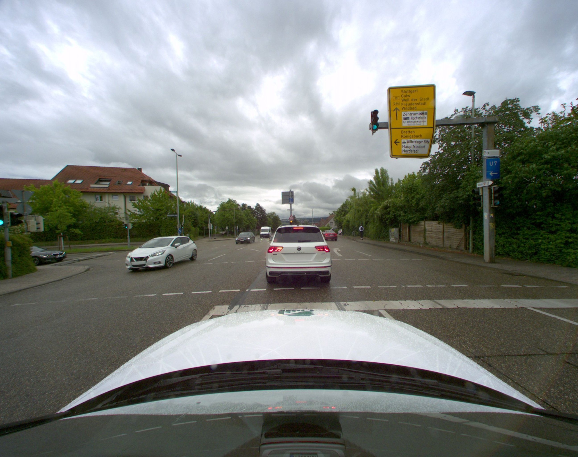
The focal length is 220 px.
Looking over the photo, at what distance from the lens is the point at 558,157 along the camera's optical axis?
7.40 meters

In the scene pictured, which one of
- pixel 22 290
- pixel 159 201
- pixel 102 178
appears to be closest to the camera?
pixel 22 290

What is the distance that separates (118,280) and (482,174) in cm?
1546

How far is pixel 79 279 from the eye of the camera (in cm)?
824

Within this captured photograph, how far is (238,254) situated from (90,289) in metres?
8.41

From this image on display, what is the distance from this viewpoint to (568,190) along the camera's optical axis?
7.63m

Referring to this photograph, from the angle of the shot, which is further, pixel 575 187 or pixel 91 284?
pixel 575 187

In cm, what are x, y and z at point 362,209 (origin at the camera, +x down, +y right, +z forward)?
(-263, 1015, 3186)

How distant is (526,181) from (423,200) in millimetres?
7828

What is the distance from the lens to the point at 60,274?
31.2 ft

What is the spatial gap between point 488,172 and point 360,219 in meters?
23.3

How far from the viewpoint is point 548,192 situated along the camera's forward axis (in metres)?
7.88

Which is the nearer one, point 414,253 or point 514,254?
point 514,254

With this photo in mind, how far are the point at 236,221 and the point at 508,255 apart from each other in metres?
55.4

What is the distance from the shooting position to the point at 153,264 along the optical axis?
9.60 meters

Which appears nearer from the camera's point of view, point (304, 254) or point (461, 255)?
point (304, 254)

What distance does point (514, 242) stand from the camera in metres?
9.65

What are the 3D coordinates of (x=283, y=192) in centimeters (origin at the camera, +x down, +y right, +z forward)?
(-579, -157, 3594)

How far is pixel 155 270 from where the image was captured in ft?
31.3

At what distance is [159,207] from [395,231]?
34.0 m

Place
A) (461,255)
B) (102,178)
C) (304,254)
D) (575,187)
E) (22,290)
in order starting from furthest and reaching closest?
(102,178) → (461,255) → (575,187) → (22,290) → (304,254)

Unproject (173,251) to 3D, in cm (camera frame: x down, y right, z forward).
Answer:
(114, -569, 1027)

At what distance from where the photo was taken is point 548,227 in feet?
27.8
